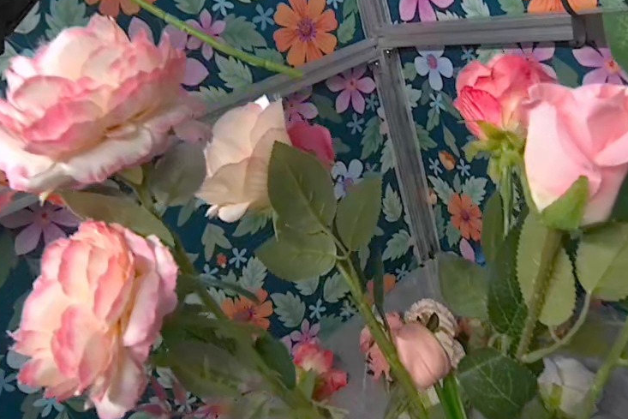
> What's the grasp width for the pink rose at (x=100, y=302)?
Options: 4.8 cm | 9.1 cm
4.8 cm
